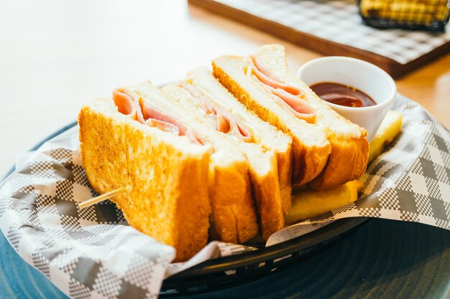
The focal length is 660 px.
nearest pick (the toasted bread slice at x=149, y=175, the white ceramic dipping bowl at x=356, y=80): the toasted bread slice
nearest pick (the ham slice at x=151, y=115, the black serving basket at x=256, y=262): the black serving basket
nearest pick (pixel x=170, y=160, pixel x=207, y=79): pixel x=170, y=160
depth of the wooden skewer at x=102, y=197: 45 cm
sensor-to-pixel x=213, y=249 distance: 40 cm
pixel x=418, y=209 distance to camera: 44 cm
est. distance the toasted bread slice at x=149, y=175 to pixel x=418, y=209: 18 cm
distance between the wooden skewer at x=102, y=197 and the ham slice at x=151, y=115: 7 cm
